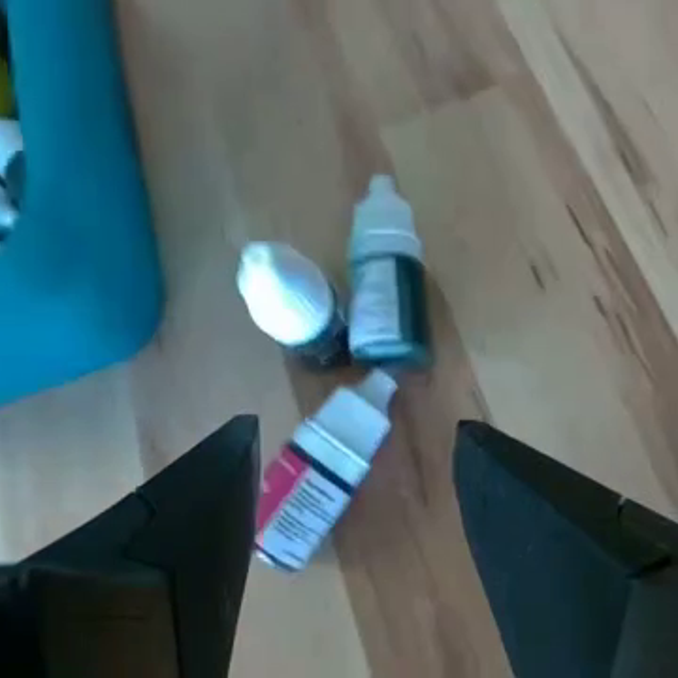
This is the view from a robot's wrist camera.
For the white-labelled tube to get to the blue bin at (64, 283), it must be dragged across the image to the left.
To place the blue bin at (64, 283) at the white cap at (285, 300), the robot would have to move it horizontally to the right in the image.
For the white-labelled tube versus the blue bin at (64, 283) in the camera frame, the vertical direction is down.
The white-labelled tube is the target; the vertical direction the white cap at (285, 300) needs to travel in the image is down.
